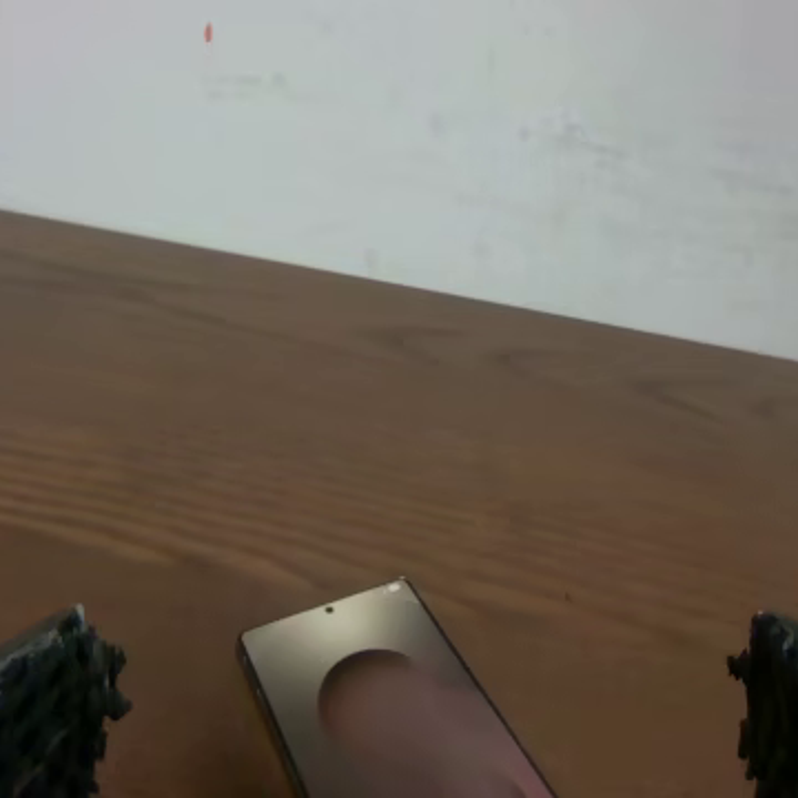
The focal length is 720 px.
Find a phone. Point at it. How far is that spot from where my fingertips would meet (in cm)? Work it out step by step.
Where the fingertips would meet: at (437, 654), depth ≈ 9.5 cm
Phone: at (386, 723), depth ≈ 25.9 cm
Ahead = object depth - fingertip depth = 25.9 - 9.5 = 16.4 cm
Right of the fingertips ≈ -2.0 cm
Down from the fingertips ≈ 8.3 cm
Distance = sqrt(ahead^2 + right^2 + down^2) = sqrt(16.4^2 + (-2.0)^2 + 8.3^2) = 18.5 cm
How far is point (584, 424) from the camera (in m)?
0.479
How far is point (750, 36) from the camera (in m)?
0.519
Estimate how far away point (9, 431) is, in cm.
36.8
